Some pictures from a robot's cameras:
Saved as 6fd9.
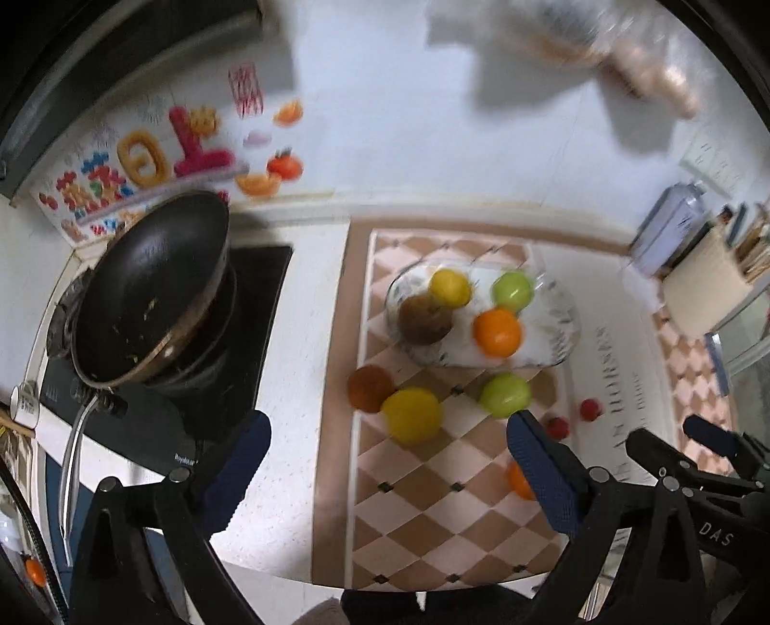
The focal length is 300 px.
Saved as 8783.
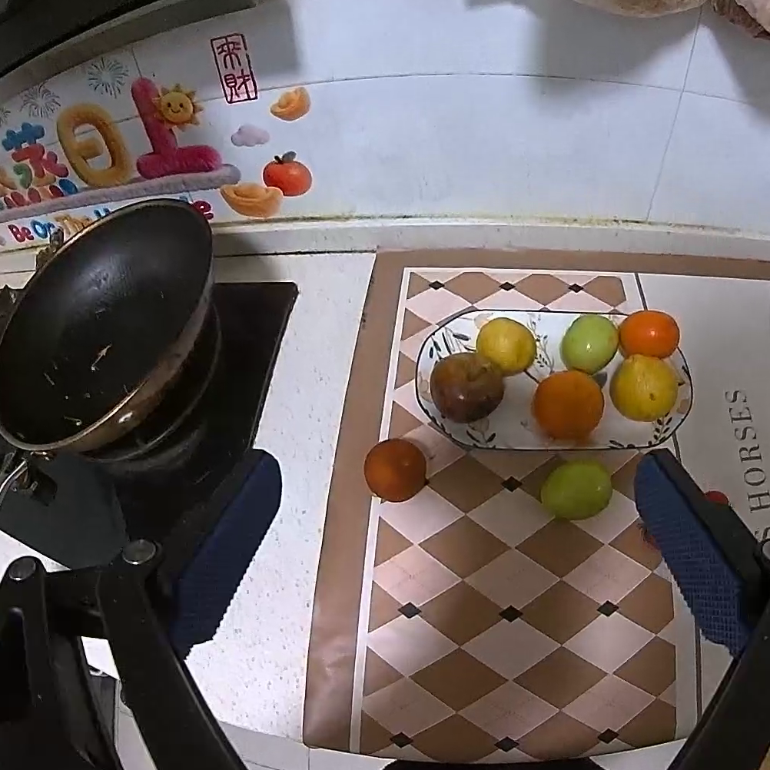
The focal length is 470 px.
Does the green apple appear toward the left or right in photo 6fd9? Right
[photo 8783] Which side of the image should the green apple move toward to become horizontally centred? Left
